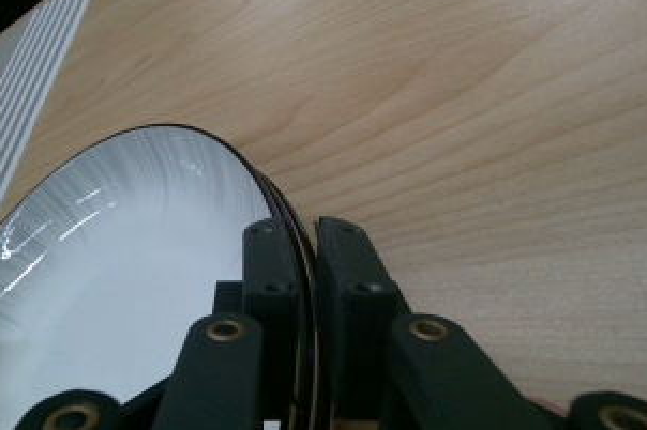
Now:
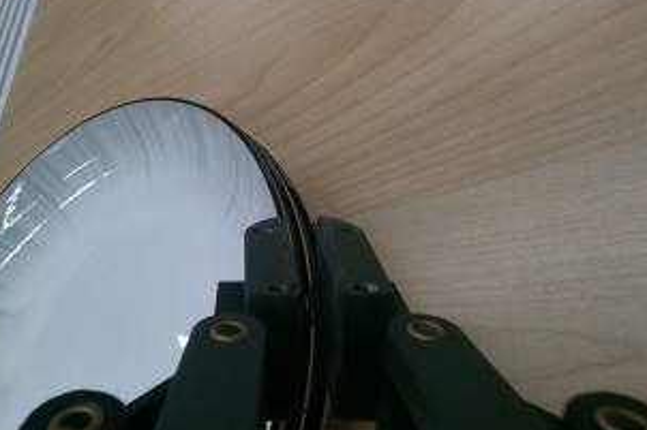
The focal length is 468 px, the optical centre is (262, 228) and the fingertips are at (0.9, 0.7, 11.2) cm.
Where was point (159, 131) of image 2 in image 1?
[179, 159]
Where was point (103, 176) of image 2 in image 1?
[122, 197]
